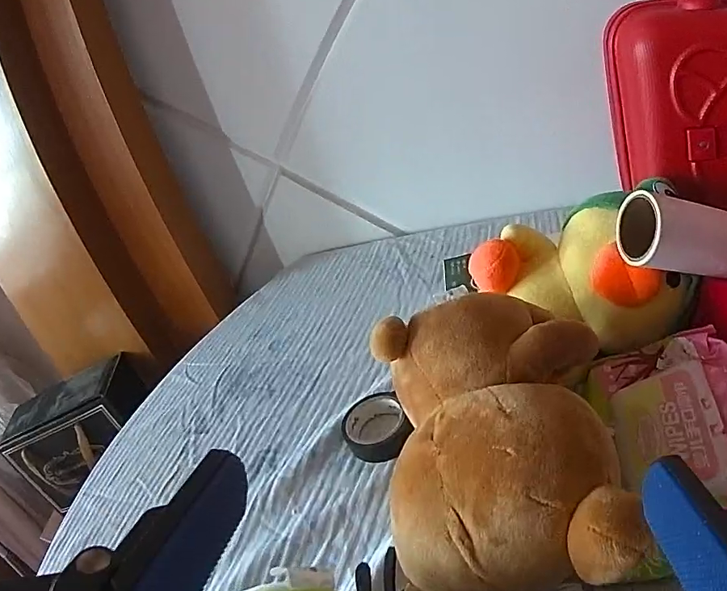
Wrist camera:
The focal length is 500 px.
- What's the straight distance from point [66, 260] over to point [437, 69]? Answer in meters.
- 0.561 m
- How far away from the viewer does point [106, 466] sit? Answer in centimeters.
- 46.5 cm
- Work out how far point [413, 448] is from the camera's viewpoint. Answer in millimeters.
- 234 mm
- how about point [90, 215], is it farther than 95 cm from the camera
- no
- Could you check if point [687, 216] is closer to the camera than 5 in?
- no
